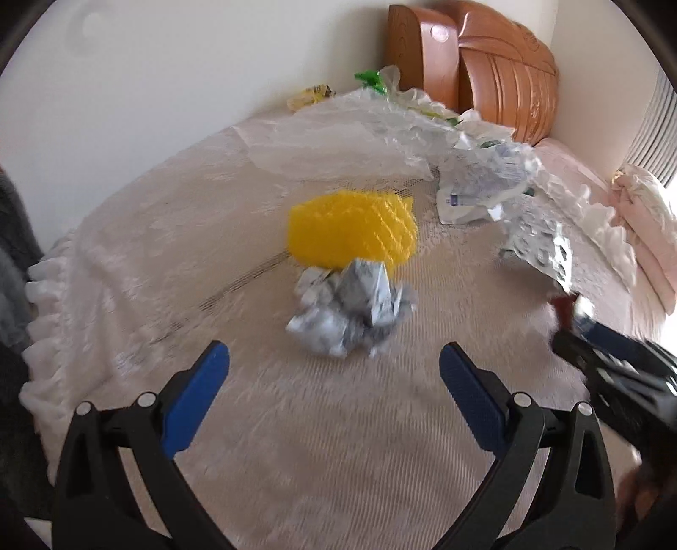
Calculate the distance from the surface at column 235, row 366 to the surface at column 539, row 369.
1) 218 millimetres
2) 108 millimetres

1

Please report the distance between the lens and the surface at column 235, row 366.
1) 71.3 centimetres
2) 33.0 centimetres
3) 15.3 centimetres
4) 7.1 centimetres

3

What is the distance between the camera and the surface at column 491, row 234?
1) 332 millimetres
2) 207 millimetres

2

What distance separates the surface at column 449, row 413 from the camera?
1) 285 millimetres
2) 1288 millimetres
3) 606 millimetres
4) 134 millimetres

4

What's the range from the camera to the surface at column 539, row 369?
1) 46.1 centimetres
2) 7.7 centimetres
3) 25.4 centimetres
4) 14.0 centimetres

4

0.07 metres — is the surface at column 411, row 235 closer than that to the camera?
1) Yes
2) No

2

